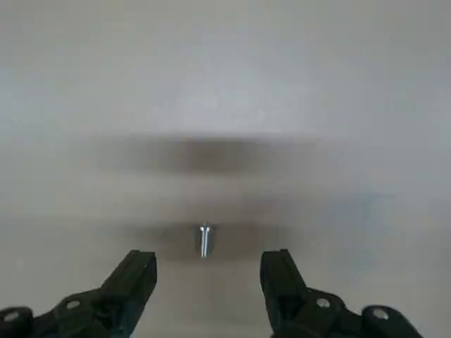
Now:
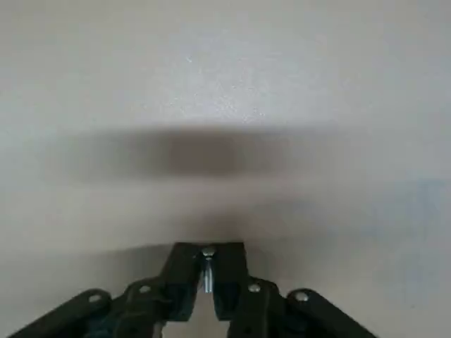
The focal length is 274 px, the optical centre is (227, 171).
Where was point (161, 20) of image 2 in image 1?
[195, 62]
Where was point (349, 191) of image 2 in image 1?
[313, 194]
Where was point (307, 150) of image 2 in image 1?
[286, 161]
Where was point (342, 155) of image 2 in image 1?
[310, 168]
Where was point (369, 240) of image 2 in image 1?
[325, 231]
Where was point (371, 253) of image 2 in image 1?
[325, 241]
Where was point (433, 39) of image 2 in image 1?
[380, 95]
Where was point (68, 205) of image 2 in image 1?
[113, 182]
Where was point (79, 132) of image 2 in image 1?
[129, 131]
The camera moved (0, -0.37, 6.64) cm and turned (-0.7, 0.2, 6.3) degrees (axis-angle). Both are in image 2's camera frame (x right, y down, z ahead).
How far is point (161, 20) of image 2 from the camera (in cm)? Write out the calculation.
Match in image 1: (195, 62)
Lens distortion: small
Corrected for the turn = (195, 62) rotated by (0.7, -0.2, -6.3) degrees = (182, 62)
Parallax in y = 62 - 20 = 42 px
Pixels from centre = 62 - 171 = -109 px
Depth = (focal length × move down - pixels from centre × move ahead) / parallax = (274 × (-0.37) - (-109) × 6.64) / 42 = (-101.38 - (-723.76)) / 42 = 622.38 / 42 = 14.8 cm
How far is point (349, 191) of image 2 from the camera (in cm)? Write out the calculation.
Match in image 1: (313, 194)
Lens distortion: small
Corrected for the turn = (313, 194) rotated by (0.7, -0.2, -6.3) degrees = (314, 181)
Parallax in x = 314 - 349 = -35 px
Pixels from centre = 314 - 227 = 87 px
Depth = (focal length × move right - pixels from centre × move ahead) / parallax = (274 × 0 - 87 × 6.64) / (-35) = (0 - 577.68) / (-35) = -577.68 / (-35) = 16.5 cm
